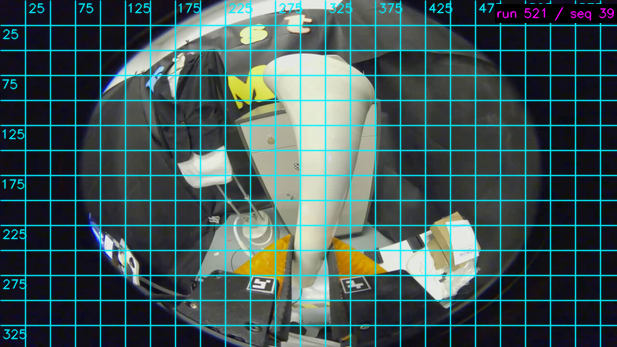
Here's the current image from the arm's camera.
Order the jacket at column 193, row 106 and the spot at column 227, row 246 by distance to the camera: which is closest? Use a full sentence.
Of the spot at column 227, row 246 and the jacket at column 193, row 106, the one nearer the lens is the jacket at column 193, row 106.
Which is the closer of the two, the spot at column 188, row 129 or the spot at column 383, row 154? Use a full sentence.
Between the spot at column 383, row 154 and the spot at column 188, row 129, the nearer to the camera turns out to be the spot at column 188, row 129.
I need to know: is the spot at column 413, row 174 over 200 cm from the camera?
No.
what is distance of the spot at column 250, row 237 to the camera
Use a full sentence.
As far as I can tell, the spot at column 250, row 237 is 107.8 cm from the camera.
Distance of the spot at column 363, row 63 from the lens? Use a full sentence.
Seen from the camera, the spot at column 363, row 63 lies at a depth of 66.6 cm.
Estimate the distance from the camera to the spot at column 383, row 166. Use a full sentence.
Looking through the camera, the spot at column 383, row 166 is about 93.9 cm away.
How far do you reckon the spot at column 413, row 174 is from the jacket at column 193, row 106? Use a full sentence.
In the real scene, the spot at column 413, row 174 and the jacket at column 193, row 106 are separated by 112.8 cm, point to point.
